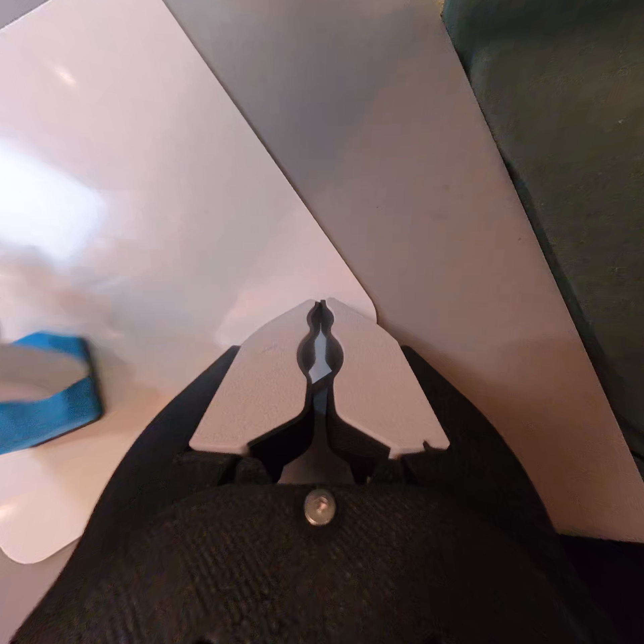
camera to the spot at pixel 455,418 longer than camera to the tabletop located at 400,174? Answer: No
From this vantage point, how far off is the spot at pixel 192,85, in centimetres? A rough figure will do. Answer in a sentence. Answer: The spot at pixel 192,85 has a depth from the camera of 17 centimetres.
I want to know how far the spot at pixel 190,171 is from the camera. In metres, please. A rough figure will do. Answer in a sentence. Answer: The depth of the spot at pixel 190,171 is 0.17 metres.
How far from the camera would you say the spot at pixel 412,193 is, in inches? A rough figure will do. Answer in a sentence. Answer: The range from the camera to the spot at pixel 412,193 is 6 inches.
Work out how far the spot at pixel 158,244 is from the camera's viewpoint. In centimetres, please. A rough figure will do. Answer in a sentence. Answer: The range from the camera to the spot at pixel 158,244 is 16 centimetres.
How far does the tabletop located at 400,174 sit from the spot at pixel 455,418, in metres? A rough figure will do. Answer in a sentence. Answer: A straight line from the spot at pixel 455,418 to the tabletop located at 400,174 would be 0.14 metres long.
